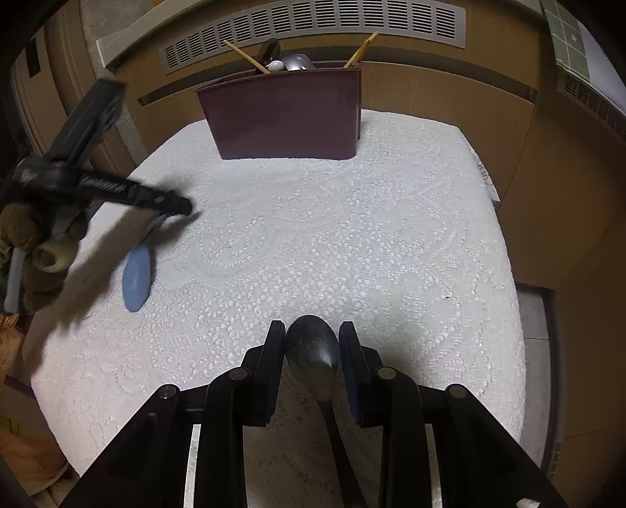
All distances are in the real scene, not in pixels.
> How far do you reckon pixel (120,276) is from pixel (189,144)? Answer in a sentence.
It's about 278 mm.
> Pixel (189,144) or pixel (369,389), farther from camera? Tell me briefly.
Looks like pixel (189,144).
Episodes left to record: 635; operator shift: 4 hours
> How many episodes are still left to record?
There are 635 episodes left to record.
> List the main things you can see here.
Spoon, gripper fingers, blue-handled utensil, utensil bin, white tablecloth, another gripper.
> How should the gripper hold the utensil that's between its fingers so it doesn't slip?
Close both fingers firmly around it.
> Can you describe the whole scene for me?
A table covered with a patterned white cloth has a dark purple bin of utensils at its far end. A spoon sits between two black gripper fingers in the foreground, and a utensil with a blue handle lies on the left near another black gripper device. Light brown panels with grey vents surround the table.
